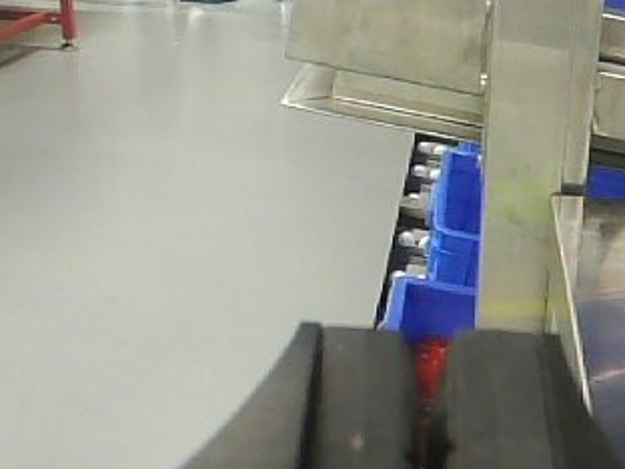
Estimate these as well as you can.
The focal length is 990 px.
Question: Judging from the image, how far is the rack post near (551, 45) from the surface at (37, 297)? Reply in plain English.
Answer: ~1.55 m

Question: How much further from the lens than the surface at (37, 297) is the surface at (181, 177)? Reply in plain English.
Answer: Just about 0.58 m.

Question: From the camera, how far is the rack post near (551, 45)? Reply in plain English.
Answer: Roughly 0.56 m from the viewpoint.

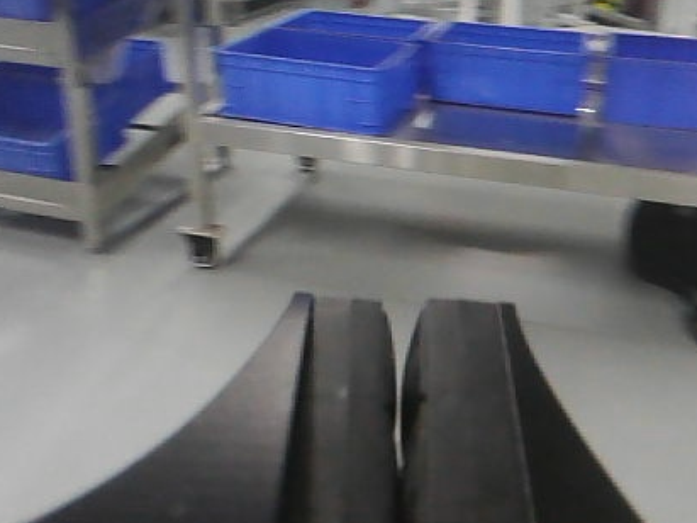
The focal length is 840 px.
Question: Judging from the image, how far is the surface at (504, 406) from the steel rack near (68, 22)? Reply in plain English.
Answer: ~1.99 m

Question: How much further from the lens than the surface at (434, 513) is the steel rack near (68, 22)? Reply in plain English.
Answer: Just about 1.81 m.

Question: From the camera, how far is the surface at (591, 172)? Reply in plain English.
Answer: Roughly 1.72 m from the viewpoint.

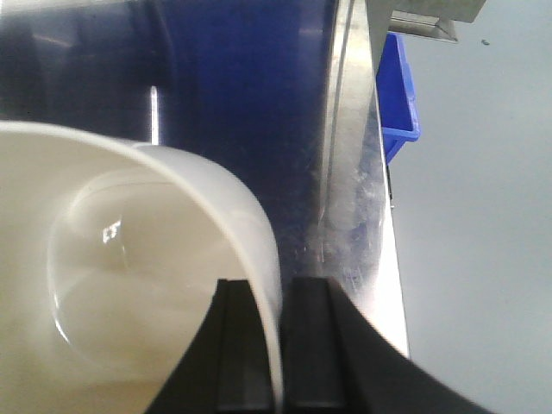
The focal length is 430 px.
Question: Judging from the image, how far is the surface at (360, 324) from the white bin near (128, 260)? Reply in plain English.
Answer: ~0.11 m

Question: How much further from the lens than the white bin near (128, 260) is the surface at (457, 239)? Reply in plain English.
Answer: Just about 0.99 m.

Question: From the camera, how far is the surface at (261, 242)? Reply in plain English.
Answer: Roughly 0.11 m from the viewpoint.

